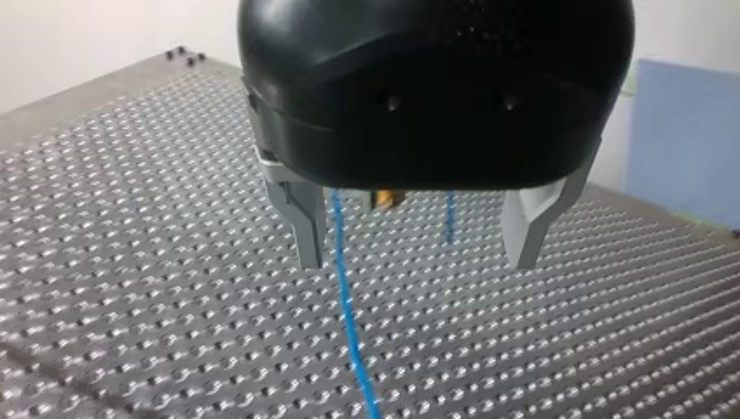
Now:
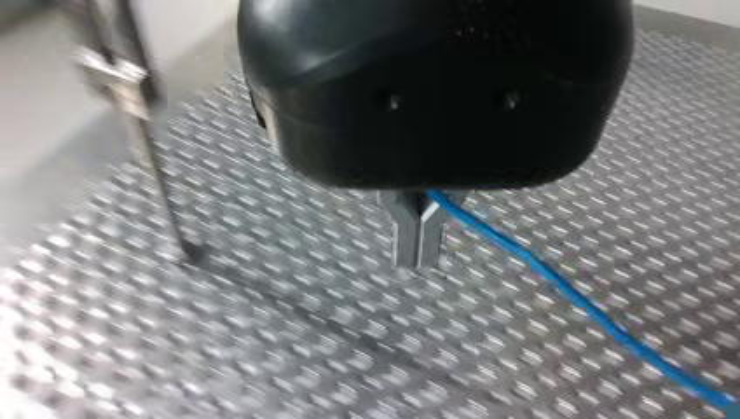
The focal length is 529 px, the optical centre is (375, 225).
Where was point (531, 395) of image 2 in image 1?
out of view
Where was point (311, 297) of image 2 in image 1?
[37, 350]
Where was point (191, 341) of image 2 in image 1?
out of view
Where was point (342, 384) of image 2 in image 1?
out of view
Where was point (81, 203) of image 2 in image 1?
out of view
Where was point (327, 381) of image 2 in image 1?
out of view
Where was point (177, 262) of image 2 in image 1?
out of view
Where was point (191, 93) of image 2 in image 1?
out of view
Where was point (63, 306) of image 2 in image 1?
out of view
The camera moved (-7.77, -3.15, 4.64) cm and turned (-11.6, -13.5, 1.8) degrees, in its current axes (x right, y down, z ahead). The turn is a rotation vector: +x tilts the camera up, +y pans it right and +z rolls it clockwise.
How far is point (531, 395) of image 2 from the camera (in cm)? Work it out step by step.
Match in image 1: out of view, so can't triangulate
Depth ≈ 26.9 cm
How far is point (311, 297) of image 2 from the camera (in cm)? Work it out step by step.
Match in image 1: (37, 350)
Lens distortion: small
With the camera's turn undone = (37, 350) rotated by (11.6, 13.5, -1.8) degrees = (200, 240)
Disparity in x = 200 - 311 = -111 px
Pixels from centre = 200 - 375 = -175 px
Depth = (focal length * move right - pixels from centre * move ahead) / disparity = (529 * (-7.77) - (-175) * 4.64) / (-111) = (-4110.33 - (-812)) / (-111) = -3298.33 / (-111) = 29.7 cm
